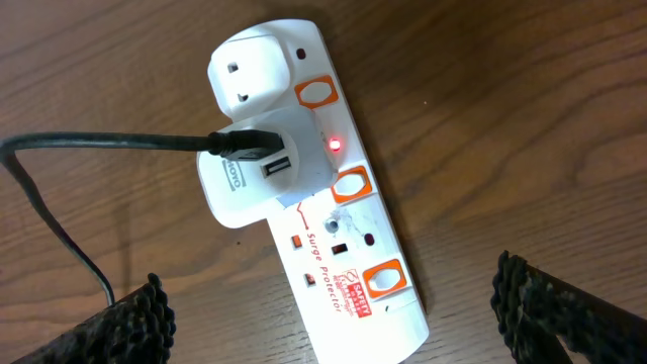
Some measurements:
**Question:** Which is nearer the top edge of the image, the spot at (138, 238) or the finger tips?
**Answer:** the spot at (138, 238)

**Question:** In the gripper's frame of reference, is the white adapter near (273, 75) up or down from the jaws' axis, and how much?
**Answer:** up: 0.049 metres

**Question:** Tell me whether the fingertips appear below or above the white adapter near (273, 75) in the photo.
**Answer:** below

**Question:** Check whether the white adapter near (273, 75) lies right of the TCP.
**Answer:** no

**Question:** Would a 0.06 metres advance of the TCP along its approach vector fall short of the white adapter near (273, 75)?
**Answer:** yes

